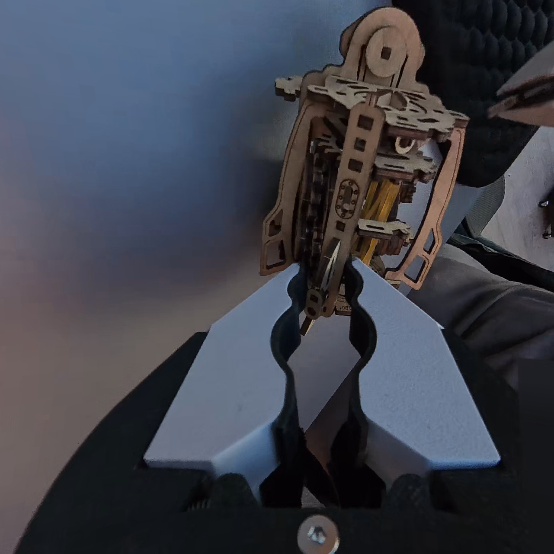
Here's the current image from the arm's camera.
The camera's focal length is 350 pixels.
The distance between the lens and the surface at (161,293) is 7 inches.
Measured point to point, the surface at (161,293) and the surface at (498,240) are 82 inches apart.
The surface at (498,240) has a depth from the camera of 70 inches.
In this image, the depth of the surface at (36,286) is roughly 6 inches.
